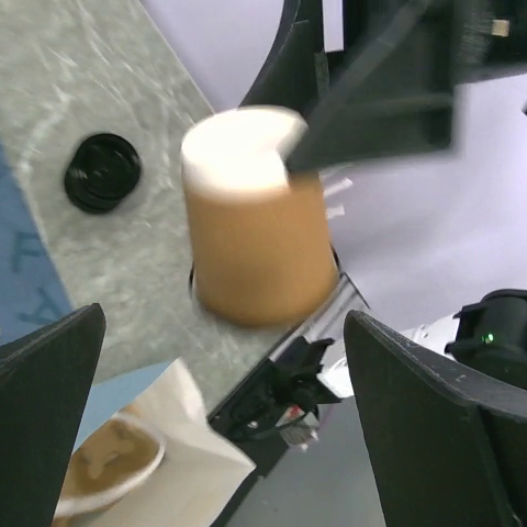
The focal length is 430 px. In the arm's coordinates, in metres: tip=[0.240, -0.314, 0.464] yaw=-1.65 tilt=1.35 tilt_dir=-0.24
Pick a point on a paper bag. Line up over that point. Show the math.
Paper bag: at (202, 469)
Going straight down, the gripper lands at: (11, 409)
Error right in the image ≈ 0.143 m
Error up in the image ≈ -0.056 m
Image right, in the arm's axes = (cos(yaw), sin(yaw)) = (cos(-1.65), sin(-1.65)) = (-0.079, -0.997)
Image up, in the arm's axes = (-sin(yaw), cos(yaw)) = (0.997, -0.079)
Move = error right * image right + error up * image up = 0.143 * (-0.079, -0.997) + (-0.056) * (0.997, -0.079) = (-0.067, -0.138) m
Target = tip + move = (0.240, -0.314) + (-0.067, -0.138) = (0.173, -0.452) m
Length of the move = sqrt((-0.067)^2 + (-0.138)^2) = 0.153 m
Already lined up (within 0.02 m)? 0.153 >= 0.02, so no
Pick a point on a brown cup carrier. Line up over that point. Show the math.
Brown cup carrier: at (266, 271)
Going straight down, the gripper lands at: (11, 409)
Error right in the image ≈ 0.041 m
Error up in the image ≈ 0.037 m
Image right, in the arm's axes = (cos(yaw), sin(yaw)) = (cos(-1.65), sin(-1.65)) = (-0.079, -0.997)
Image up, in the arm's axes = (-sin(yaw), cos(yaw)) = (0.997, -0.079)
Move = error right * image right + error up * image up = 0.041 * (-0.079, -0.997) + 0.037 * (0.997, -0.079) = (0.034, -0.044) m
Target = tip + move = (0.240, -0.314) + (0.034, -0.044) = (0.274, -0.358) m
Length of the move = sqrt(0.034^2 + (-0.044)^2) = 0.056 m
Already lined up (within 0.02 m)? 0.056 >= 0.02, so no
